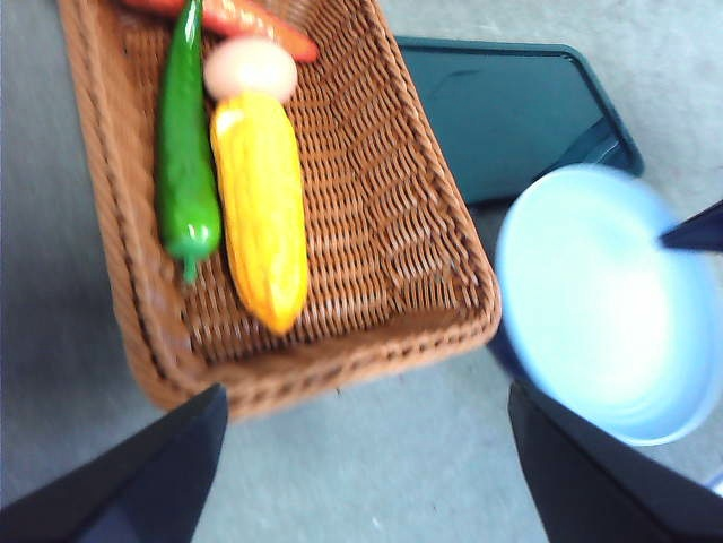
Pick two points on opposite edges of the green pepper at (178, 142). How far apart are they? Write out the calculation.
True size ≈ 2.8 cm
Opposite edges: (156, 144), (208, 140)
Size in the image = √((208 − 156)² + (144 − 140)²) = 52 px
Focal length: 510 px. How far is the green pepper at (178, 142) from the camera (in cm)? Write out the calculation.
Distance from the camera = focal length × true size / size in the image = 510 × 2.8 / 52 = 27.5 cm
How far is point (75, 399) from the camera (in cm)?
25.3
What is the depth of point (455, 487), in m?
0.310
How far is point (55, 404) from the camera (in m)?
0.249
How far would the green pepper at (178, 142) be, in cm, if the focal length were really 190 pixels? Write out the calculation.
Distance from the camera = focal length × true size / size in the image = 190 × 2.8 / 52 = 10.2 cm
